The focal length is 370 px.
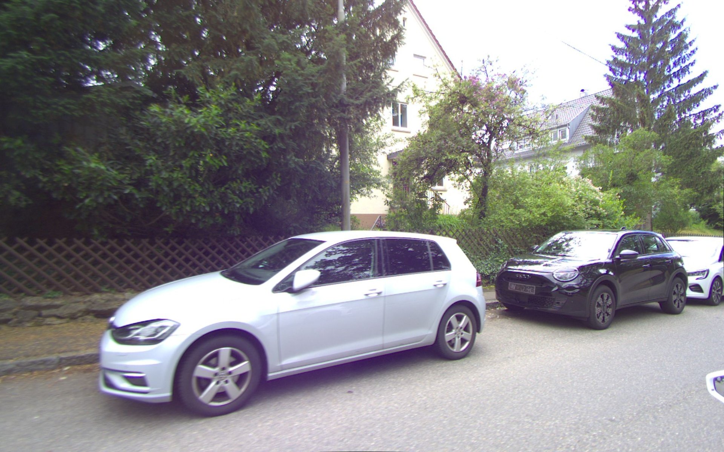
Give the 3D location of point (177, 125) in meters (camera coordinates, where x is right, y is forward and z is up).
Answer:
(-2.59, 5.12, 1.37)

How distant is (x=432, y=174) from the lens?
12665mm

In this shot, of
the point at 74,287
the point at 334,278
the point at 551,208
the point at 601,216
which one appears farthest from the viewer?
the point at 601,216

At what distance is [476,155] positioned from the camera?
10.5 m

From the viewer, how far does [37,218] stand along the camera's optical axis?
21.9 ft

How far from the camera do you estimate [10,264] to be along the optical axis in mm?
4960

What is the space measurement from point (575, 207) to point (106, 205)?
12.4 metres

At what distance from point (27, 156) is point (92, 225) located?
4.05 ft

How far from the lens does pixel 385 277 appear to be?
3.79 m

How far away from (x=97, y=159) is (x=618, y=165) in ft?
54.3

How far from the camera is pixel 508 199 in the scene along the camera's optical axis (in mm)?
10723

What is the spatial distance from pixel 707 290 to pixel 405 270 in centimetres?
817

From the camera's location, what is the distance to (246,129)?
5.60 meters

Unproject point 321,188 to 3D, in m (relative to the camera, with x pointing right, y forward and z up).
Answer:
(-0.85, 7.41, 0.77)

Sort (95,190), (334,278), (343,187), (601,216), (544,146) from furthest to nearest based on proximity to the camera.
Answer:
(601,216), (544,146), (343,187), (95,190), (334,278)

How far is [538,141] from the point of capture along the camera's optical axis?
11.3 m

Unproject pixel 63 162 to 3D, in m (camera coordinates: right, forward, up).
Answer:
(-3.87, 4.76, 0.82)

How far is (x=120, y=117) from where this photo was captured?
5.58 m

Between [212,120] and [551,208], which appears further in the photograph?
[551,208]

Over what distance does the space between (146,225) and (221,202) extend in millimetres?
1388

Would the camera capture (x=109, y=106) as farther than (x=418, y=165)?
No

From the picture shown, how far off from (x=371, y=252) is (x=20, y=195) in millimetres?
4778

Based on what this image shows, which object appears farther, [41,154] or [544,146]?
[544,146]
